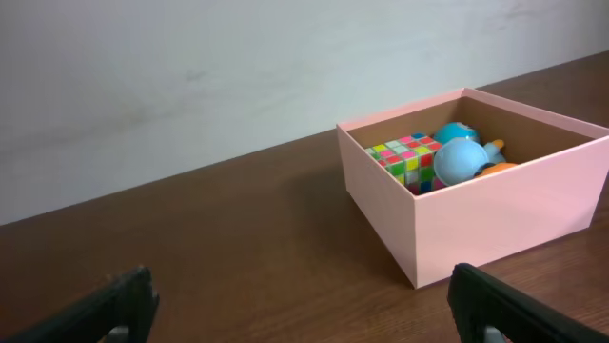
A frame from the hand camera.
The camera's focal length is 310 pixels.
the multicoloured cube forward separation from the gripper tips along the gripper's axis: 28 centimetres
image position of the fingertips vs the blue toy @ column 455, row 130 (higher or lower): Lower
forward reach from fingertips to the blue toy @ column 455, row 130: 30 centimetres
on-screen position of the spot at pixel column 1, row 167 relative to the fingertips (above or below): Above
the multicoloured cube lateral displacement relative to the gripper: Right 12 centimetres
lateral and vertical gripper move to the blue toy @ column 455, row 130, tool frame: Right 19 centimetres / down 5 centimetres
